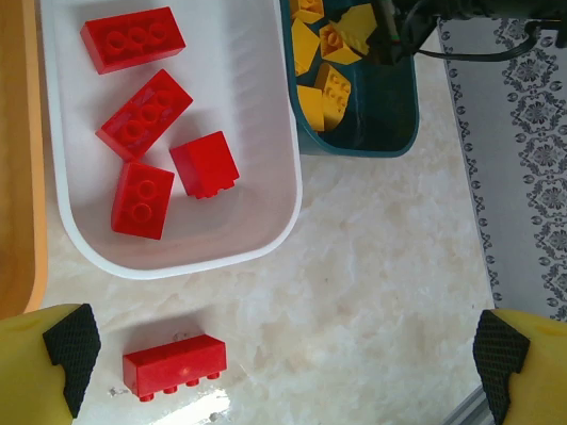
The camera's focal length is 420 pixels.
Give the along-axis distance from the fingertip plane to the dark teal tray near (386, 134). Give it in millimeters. About 332 mm
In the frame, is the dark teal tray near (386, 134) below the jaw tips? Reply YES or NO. NO
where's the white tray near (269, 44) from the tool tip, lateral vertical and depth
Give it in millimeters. 14 mm left / 20 mm up / 268 mm forward
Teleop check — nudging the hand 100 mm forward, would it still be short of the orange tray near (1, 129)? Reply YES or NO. YES
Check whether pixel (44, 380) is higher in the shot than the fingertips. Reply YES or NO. NO
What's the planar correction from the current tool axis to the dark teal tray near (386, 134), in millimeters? 101 mm right / 78 mm down
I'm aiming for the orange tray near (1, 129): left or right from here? Left
